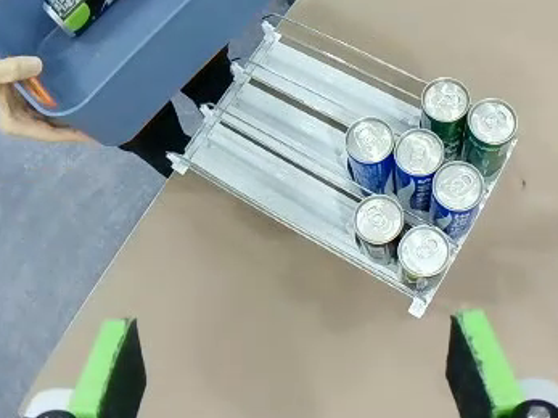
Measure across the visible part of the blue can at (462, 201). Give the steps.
True span ≈ 4.7 cm
Opposite edges: (433, 199), (480, 203)
Span in pixels = √((480 - 433)² + (203 - 199)²) = 47 px
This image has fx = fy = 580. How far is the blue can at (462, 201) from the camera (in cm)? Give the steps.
Distance from the camera = focal length × true span / span in pixels = 580 × 4.7 / 47 = 58.0 cm
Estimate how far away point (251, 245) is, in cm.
71.7
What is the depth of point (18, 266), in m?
1.741
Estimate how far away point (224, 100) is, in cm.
79.2
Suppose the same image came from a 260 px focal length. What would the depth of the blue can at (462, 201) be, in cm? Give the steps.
Distance from the camera = focal length × true span / span in pixels = 260 × 4.7 / 47 = 26.0 cm
